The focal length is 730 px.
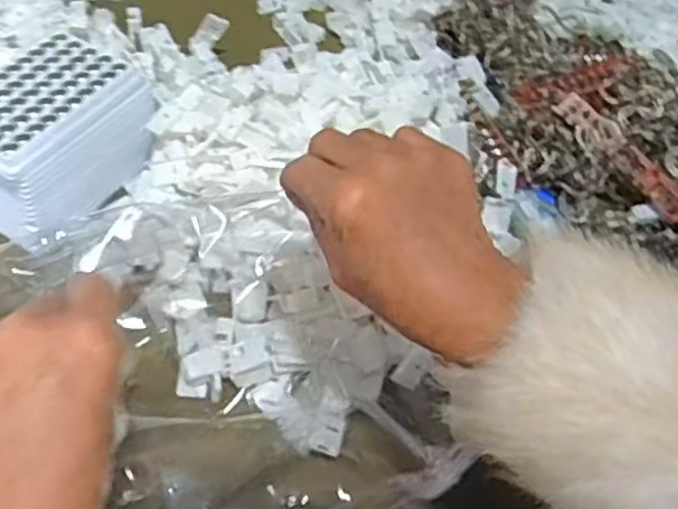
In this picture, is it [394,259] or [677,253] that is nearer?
[394,259]

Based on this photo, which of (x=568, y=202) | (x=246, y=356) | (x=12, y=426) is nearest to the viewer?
(x=12, y=426)

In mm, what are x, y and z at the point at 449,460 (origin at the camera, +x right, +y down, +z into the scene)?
(51, 93, 353)

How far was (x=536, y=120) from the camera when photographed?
0.588 meters

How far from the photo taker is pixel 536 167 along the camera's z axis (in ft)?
1.950

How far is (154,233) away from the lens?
20.80 inches

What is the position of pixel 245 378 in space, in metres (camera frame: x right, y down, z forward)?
(-0.060, 0.077, 0.484)

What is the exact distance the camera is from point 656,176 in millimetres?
573

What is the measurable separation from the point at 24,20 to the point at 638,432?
647mm

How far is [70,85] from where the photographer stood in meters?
0.528

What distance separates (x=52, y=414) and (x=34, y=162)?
0.300 meters

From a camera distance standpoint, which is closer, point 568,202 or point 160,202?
point 160,202

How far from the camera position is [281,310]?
1.670 ft

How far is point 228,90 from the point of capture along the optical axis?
1.870 feet

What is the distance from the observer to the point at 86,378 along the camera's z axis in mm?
257

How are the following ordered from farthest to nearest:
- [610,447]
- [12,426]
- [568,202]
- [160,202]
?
[568,202]
[160,202]
[610,447]
[12,426]

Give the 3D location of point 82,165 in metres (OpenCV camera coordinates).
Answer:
(-0.189, -0.066, 0.533)

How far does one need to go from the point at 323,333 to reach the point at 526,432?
206 mm

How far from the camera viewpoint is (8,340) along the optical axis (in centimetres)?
25.5

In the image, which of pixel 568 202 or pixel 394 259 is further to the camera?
pixel 568 202

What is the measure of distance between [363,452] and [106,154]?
11.24 inches

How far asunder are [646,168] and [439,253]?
12.97 inches

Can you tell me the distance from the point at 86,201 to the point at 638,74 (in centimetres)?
46.8
